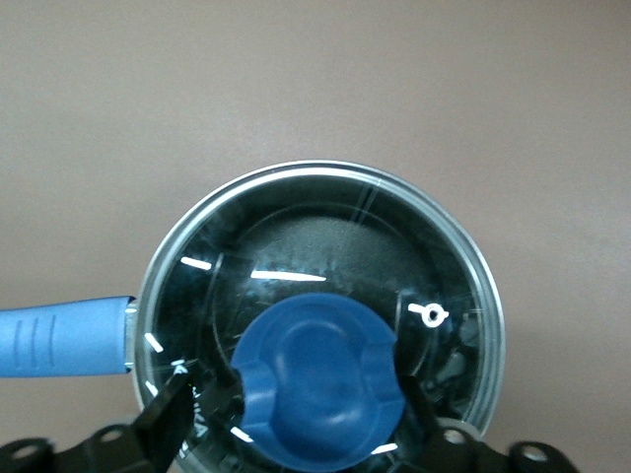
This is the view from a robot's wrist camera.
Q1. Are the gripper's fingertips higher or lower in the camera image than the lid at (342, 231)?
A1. In the camera image, the gripper's fingertips appear lower than the lid at (342, 231).

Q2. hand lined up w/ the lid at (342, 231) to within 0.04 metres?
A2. nope

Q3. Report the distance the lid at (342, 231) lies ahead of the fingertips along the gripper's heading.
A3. It's 69 millimetres.

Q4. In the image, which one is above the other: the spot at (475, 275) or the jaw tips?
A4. The spot at (475, 275) appears above the jaw tips in the image.

